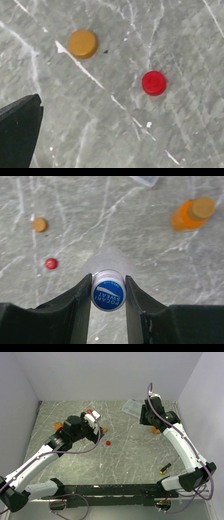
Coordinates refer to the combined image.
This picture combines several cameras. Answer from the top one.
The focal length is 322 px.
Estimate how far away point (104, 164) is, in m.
0.396
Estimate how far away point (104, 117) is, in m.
0.414
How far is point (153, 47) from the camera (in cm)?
43.9
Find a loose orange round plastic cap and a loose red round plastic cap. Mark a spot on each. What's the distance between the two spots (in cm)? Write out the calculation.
Loose orange round plastic cap: pixel (82, 43), depth: about 43.5 cm
Loose red round plastic cap: pixel (154, 83), depth: about 41.3 cm
Gap in the image plane: about 11.0 cm
Depth gap = 43.5 - 41.3 = 2.2 cm
Straight-line distance = sqrt(gap in the image plane^2 + depth gap^2) = sqrt(11.0^2 + 2.2^2) = 11.2 cm
